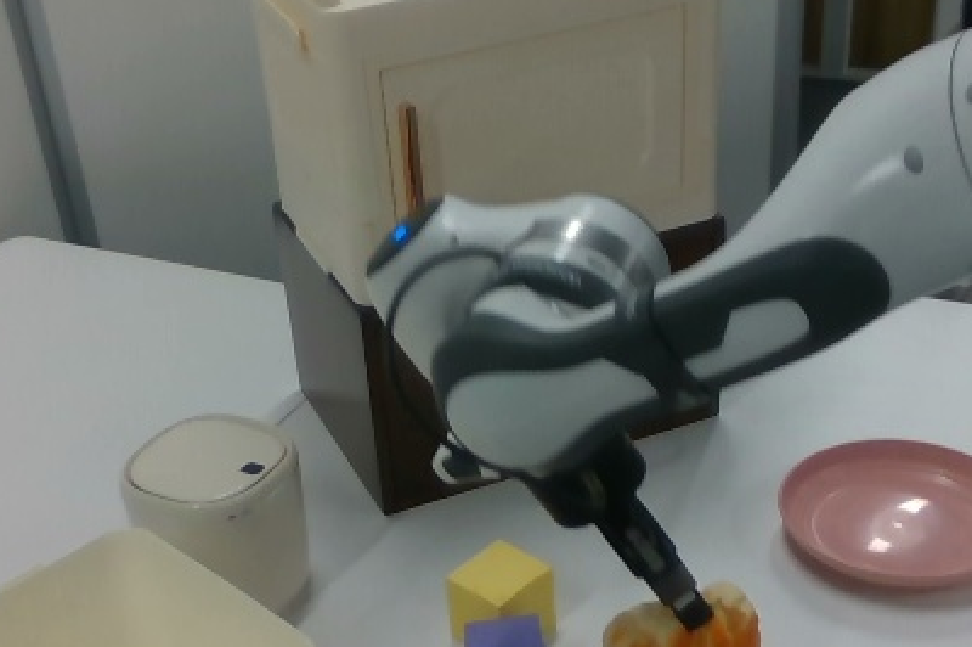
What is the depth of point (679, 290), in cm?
72.0
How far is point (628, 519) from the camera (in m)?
0.961
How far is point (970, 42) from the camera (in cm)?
66.3
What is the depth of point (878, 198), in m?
0.674
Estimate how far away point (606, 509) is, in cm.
95.5
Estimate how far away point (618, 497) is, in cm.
95.5
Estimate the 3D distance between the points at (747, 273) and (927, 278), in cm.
8.4
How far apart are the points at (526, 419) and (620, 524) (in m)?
0.209
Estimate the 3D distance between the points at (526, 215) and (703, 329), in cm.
18.0
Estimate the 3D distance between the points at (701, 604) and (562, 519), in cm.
12.6
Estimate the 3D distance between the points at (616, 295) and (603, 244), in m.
0.033
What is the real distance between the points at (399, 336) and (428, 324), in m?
0.027
